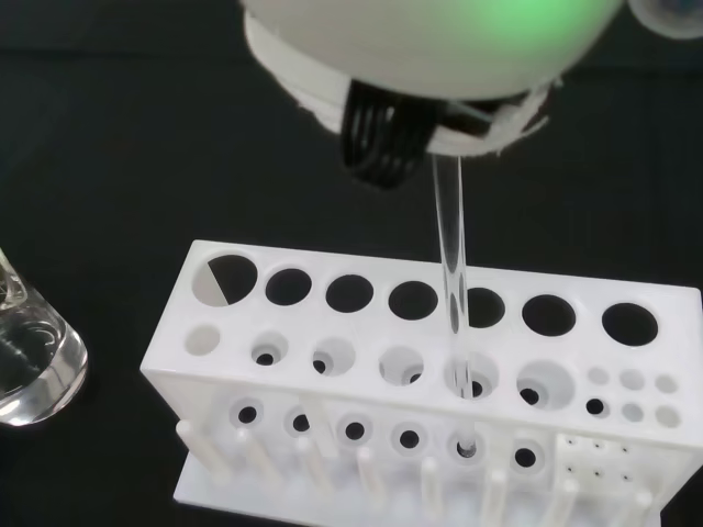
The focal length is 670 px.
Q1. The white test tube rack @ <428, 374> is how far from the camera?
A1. Roughly 27.4 centimetres.

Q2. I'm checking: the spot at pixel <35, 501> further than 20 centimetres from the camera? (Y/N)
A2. Y.

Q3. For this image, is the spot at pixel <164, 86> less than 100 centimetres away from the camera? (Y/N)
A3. Y.

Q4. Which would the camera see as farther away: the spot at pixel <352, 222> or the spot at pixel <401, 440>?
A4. The spot at pixel <352, 222>.

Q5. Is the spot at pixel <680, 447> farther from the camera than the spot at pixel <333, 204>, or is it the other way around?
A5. The spot at pixel <333, 204>.

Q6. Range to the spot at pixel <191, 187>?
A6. Roughly 47.1 centimetres.

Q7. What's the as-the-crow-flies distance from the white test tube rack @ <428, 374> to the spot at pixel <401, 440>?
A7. Roughly 8.7 centimetres.

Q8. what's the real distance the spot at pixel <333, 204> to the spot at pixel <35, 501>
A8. Roughly 24.2 centimetres.

